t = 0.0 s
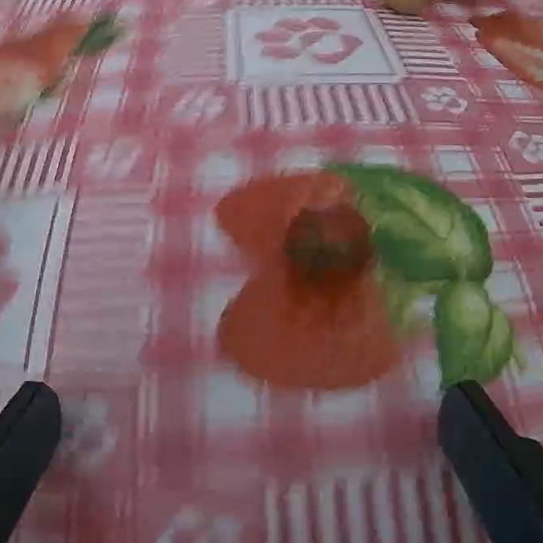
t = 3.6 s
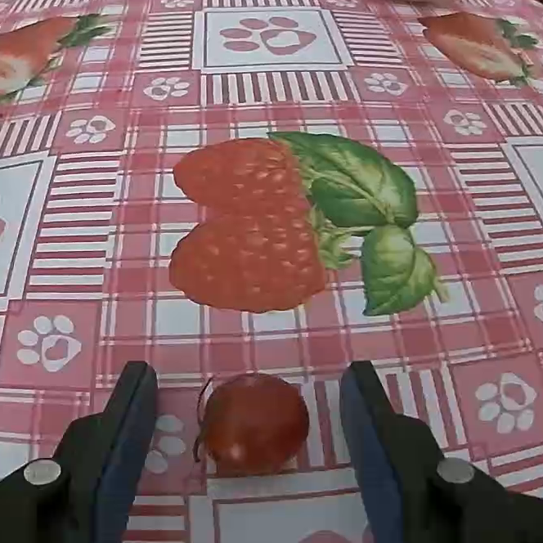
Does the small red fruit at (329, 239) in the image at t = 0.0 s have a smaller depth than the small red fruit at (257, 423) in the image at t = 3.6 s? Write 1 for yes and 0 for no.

0

